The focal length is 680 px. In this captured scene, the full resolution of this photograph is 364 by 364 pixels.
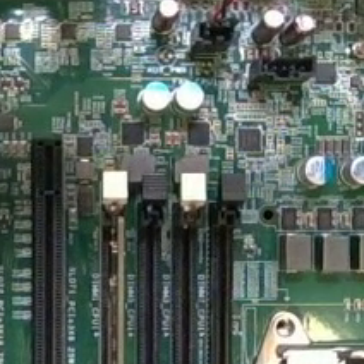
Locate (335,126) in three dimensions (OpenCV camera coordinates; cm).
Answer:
(4.4, -1.6, 20.6)

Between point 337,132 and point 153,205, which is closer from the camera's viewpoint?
point 153,205

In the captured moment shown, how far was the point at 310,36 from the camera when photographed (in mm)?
207

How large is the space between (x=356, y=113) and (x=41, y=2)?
0.097 m

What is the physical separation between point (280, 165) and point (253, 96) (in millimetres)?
21

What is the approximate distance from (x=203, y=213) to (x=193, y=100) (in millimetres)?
32

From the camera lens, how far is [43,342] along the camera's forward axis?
0.610 feet

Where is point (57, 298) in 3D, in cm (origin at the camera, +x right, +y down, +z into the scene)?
(-3.5, 3.3, 18.8)

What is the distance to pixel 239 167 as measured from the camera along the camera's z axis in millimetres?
201

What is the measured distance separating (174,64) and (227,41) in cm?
1.7

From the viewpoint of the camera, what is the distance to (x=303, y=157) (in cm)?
20.4

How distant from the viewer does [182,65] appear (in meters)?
0.201

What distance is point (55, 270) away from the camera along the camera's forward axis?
0.618 ft

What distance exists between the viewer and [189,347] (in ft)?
0.634

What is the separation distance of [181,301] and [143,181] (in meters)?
0.038

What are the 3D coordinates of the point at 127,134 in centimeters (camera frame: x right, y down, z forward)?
(-1.6, -1.3, 19.7)

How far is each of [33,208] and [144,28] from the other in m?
0.061

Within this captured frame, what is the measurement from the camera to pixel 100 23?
198mm

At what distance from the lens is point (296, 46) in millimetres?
205
